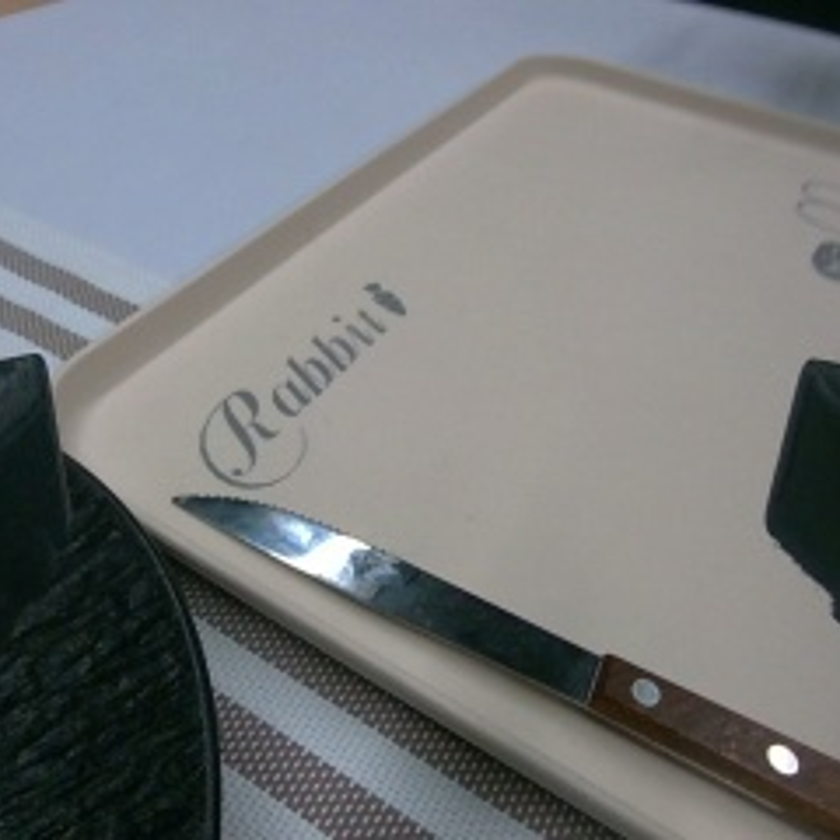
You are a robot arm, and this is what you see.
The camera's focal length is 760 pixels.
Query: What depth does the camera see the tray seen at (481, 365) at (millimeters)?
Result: 244 millimeters
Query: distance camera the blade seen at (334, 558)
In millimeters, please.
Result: 184 millimeters
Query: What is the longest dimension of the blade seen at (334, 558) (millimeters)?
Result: 100 millimeters
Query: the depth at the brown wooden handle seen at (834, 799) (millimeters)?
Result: 147 millimeters
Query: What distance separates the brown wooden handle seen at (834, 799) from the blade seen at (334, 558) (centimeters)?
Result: 11.3 centimeters
